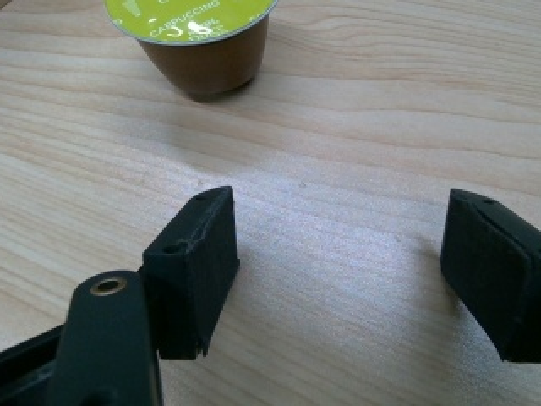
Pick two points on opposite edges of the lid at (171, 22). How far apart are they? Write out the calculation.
Real size ≈ 4.2 cm
Endpoints: (114, 22), (256, 22)
Size in the image = 256 - 114 = 142 px
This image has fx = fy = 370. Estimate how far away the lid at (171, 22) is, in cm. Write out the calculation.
Depth = focal length * real size / size in the image = 370 * 4.2 / 142 = 10.9 cm
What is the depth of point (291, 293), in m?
0.103
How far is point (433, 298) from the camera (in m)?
0.103
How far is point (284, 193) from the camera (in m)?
0.119
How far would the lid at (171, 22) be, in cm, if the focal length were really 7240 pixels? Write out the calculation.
Depth = focal length * real size / size in the image = 7240 * 4.2 / 142 = 214.1 cm
